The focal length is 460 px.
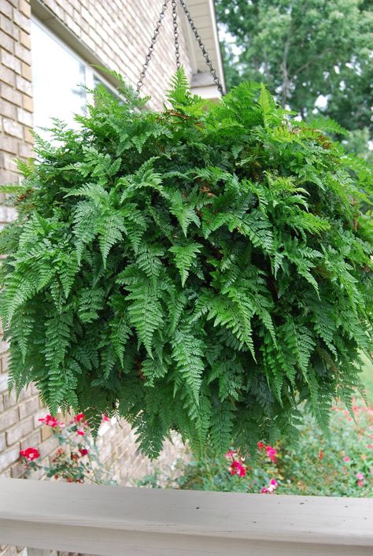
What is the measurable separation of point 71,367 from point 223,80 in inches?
296

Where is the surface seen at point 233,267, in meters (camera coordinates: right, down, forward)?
(0.11, -0.03, 1.09)

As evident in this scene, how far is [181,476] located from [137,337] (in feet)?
9.61

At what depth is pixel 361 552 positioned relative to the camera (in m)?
1.21

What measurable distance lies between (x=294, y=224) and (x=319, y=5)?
17.8 m

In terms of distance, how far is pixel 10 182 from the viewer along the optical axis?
7.64 feet

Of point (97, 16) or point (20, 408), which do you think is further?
point (97, 16)

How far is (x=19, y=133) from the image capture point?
7.91 ft

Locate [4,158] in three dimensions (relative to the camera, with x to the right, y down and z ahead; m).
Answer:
(-0.90, -0.59, 2.28)

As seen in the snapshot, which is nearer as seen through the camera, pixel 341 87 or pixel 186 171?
pixel 186 171

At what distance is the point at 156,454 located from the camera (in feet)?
3.91

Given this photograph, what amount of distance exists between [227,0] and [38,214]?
19.7m

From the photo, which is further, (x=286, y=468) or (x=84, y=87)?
(x=286, y=468)

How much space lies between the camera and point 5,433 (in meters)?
2.21

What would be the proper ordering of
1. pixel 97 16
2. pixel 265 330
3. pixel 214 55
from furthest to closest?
pixel 214 55 → pixel 97 16 → pixel 265 330

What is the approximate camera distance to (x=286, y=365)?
1.08m

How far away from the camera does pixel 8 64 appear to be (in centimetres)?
231

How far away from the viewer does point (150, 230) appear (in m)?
1.14

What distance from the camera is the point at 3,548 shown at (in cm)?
213

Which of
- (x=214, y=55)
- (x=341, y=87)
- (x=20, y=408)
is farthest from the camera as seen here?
(x=341, y=87)

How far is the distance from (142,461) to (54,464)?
1796mm

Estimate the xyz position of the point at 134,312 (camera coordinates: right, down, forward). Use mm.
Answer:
(-117, 78, 1042)

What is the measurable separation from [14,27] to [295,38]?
1666 centimetres
